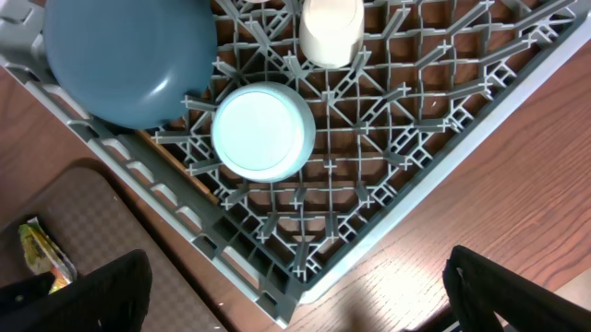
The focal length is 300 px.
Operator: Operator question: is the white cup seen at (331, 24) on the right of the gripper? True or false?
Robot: true
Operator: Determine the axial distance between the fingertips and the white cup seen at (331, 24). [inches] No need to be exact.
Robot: 9 inches
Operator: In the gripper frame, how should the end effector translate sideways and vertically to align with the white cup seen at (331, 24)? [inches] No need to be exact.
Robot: right 1 inch, up 3 inches
